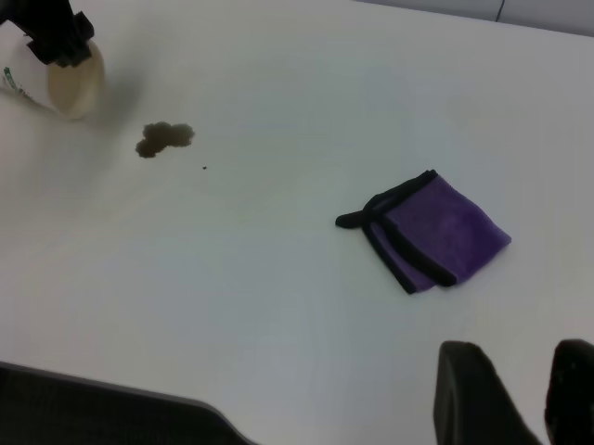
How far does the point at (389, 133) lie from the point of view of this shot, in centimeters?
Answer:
63.1 centimeters, roughly.
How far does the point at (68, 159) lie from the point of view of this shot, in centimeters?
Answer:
60.1 centimeters, roughly.
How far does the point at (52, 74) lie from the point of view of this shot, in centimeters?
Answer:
58.0 centimeters, roughly.
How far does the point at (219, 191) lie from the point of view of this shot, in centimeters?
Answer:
58.2 centimeters, roughly.
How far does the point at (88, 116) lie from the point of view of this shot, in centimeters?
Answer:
63.5 centimeters, roughly.
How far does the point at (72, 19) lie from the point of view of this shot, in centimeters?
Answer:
51.9 centimeters, roughly.
